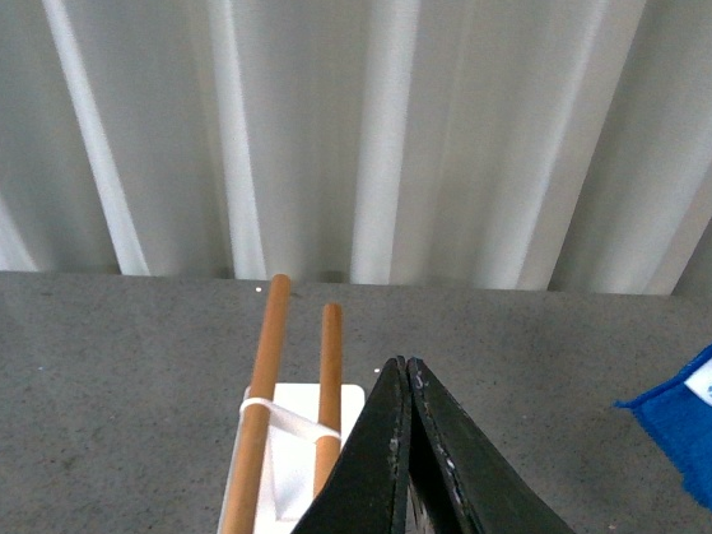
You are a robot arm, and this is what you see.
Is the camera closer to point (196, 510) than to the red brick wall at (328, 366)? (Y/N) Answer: not in view
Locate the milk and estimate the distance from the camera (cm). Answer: can't see any milk
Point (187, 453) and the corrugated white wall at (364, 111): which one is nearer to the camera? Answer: point (187, 453)
